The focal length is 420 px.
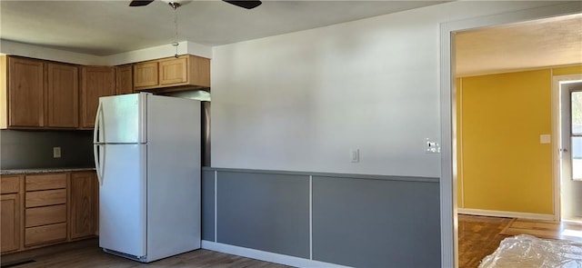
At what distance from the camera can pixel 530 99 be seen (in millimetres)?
5906

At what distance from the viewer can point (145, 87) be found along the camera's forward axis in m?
4.58

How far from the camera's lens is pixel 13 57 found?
413cm

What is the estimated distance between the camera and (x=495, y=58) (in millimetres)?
5043

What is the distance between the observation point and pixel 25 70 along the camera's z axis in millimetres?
4234

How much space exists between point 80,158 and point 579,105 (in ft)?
21.8

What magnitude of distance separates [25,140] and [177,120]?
182cm

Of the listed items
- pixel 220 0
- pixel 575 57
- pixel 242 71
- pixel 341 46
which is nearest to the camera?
pixel 220 0

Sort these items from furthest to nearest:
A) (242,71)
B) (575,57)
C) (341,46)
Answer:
(575,57) > (242,71) > (341,46)

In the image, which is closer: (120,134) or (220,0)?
(220,0)

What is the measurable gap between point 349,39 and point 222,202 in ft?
6.67

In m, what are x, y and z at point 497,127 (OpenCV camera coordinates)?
(3.01, -0.09, 6.14)

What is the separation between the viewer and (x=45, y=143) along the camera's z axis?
15.6 ft

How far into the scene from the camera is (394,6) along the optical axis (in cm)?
312

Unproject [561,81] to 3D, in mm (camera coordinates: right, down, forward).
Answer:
(3672, -716, 5734)

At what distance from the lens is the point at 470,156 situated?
6379 mm

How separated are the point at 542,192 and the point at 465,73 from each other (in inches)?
77.2

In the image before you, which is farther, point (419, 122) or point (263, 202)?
point (263, 202)

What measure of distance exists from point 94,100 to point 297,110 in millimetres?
2479

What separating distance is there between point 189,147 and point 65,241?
63.6 inches

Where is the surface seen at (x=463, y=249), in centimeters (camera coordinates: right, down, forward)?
(174, 117, 427)

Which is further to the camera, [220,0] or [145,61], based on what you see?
[145,61]

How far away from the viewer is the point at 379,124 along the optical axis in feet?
10.9
